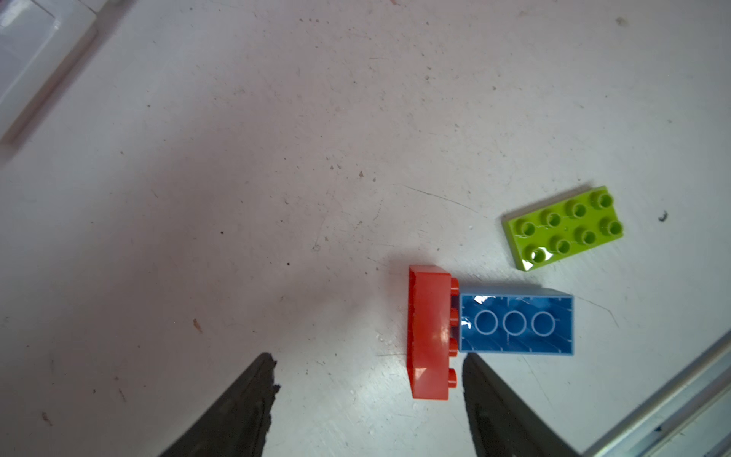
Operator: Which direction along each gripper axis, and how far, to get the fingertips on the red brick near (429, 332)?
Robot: In gripper coordinates, the offset from the fingertips to the red brick near (429, 332) is 3.5 cm right, 2.3 cm down and 3.7 cm forward.
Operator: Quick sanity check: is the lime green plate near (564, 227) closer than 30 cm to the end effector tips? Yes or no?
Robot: Yes.
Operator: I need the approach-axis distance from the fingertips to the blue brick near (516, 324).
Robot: Something like 4.6 cm.
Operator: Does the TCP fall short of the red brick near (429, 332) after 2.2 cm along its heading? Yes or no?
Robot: Yes.
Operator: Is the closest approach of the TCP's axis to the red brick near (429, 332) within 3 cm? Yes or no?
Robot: No.
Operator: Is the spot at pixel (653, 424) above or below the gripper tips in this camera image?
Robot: The spot at pixel (653, 424) appears below the gripper tips in the camera image.
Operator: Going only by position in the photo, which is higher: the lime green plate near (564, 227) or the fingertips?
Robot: In the photo, the lime green plate near (564, 227) appears higher than the fingertips.
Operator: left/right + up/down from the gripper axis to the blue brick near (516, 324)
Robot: Move the gripper 8.7 cm right and 2.7 cm down.
